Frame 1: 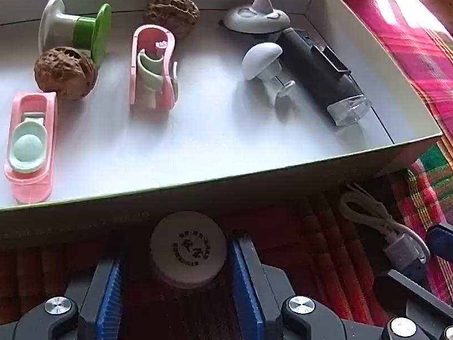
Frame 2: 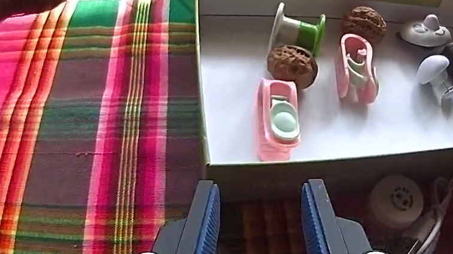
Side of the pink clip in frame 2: right.
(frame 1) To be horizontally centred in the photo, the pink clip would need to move right.
